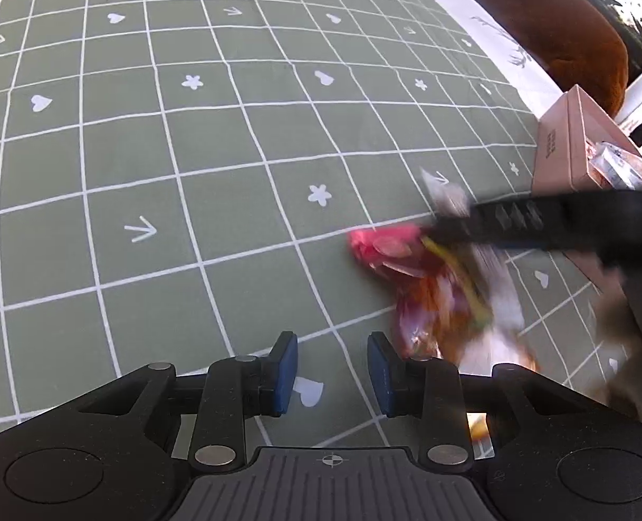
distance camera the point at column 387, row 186 244 millimeters.
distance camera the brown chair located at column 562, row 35 761 millimeters.
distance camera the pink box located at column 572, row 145 276 millimeters.
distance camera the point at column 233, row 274 183 millimeters.
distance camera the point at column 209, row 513 48 millimeters.
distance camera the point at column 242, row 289 182 millimeters.
